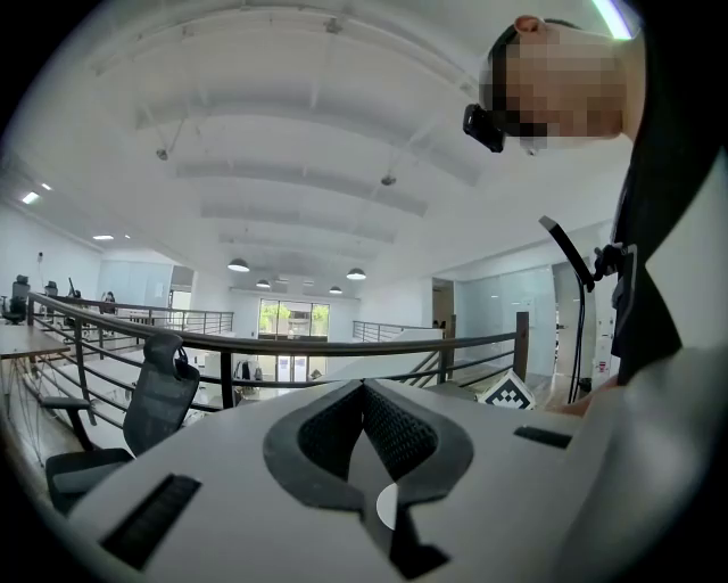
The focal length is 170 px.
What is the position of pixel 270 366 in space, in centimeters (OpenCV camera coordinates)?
(-494.6, 374.0, 783.3)

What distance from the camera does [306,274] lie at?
7.264 m

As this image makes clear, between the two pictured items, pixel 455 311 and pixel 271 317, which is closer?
pixel 455 311

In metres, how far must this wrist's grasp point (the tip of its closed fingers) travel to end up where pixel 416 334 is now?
3.379

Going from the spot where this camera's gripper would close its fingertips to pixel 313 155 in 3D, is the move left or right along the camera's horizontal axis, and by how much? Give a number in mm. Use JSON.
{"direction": "left", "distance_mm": 954}

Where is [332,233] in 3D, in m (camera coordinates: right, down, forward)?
(-1.041, -1.904, 5.200)

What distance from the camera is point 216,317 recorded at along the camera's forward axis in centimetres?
538.6

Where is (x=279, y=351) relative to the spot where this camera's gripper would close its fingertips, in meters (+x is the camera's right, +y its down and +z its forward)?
(-0.462, 0.248, 0.711)

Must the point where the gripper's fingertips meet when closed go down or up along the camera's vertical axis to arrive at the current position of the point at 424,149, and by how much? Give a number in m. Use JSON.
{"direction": "up", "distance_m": 2.341}

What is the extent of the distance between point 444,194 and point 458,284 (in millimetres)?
3020

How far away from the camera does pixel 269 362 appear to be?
7.853m

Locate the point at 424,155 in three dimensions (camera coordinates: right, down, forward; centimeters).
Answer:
(95.0, -222.8, 222.8)

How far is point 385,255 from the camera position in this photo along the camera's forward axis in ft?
19.405

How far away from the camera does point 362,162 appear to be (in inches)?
106.81

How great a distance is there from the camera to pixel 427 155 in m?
2.243

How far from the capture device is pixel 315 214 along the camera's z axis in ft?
14.415

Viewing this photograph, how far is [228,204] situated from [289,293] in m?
4.062

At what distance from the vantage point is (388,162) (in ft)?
8.759

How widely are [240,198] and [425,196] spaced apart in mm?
4524

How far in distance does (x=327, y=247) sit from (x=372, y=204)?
265.5 cm

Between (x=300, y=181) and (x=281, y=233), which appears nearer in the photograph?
(x=300, y=181)

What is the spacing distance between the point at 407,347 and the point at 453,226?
10.696ft

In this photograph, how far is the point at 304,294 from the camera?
7040mm

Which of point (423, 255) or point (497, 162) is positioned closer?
point (497, 162)

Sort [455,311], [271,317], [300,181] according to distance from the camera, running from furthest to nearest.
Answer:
[271,317]
[455,311]
[300,181]

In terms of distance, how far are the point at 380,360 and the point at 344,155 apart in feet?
11.920

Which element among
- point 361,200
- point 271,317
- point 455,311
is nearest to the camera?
point 361,200
